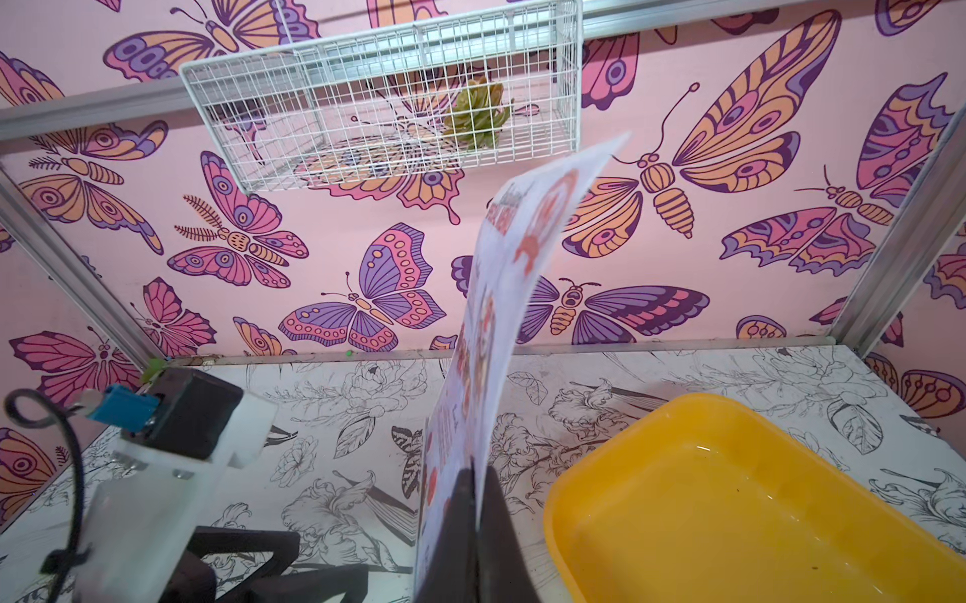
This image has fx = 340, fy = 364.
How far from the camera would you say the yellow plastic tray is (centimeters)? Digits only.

34.9

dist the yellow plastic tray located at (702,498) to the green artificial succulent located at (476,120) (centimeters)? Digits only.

40.8

